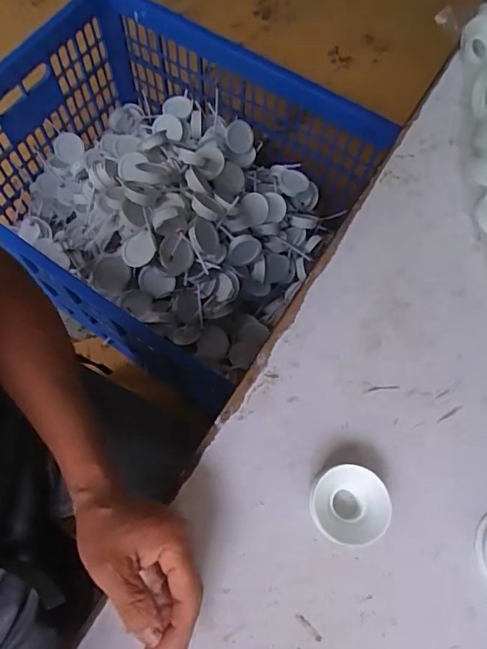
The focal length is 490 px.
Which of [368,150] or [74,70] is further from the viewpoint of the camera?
[74,70]

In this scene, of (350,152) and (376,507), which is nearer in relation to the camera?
(376,507)

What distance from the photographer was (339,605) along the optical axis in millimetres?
369

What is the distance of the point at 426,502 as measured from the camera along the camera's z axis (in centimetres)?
40.3

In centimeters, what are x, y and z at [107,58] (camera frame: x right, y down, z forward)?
(-35.9, -69.9, 126.8)

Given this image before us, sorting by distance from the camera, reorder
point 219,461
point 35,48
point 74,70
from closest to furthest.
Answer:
point 219,461 < point 35,48 < point 74,70

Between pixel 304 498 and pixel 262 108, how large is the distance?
3.171ft

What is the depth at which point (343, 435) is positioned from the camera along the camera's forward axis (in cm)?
41.5

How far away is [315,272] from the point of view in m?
0.471

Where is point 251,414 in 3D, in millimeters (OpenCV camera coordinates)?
(6, 77, 417)

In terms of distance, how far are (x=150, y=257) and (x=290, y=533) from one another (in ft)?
2.109

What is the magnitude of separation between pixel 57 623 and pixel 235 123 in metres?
1.054

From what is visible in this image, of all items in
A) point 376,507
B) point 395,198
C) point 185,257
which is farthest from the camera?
point 185,257

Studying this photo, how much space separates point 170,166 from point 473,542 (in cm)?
88.5

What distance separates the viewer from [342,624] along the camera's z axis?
365 millimetres

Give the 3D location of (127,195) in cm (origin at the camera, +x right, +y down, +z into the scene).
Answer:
(-22.3, -24.7, 92.6)

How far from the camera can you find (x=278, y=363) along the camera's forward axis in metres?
0.433

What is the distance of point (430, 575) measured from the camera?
1.250 ft

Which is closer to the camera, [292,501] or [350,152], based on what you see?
[292,501]

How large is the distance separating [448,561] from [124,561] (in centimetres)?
25.2

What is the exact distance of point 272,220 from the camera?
1.094 m

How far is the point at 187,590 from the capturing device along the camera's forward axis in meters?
0.307

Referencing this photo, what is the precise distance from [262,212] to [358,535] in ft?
2.731
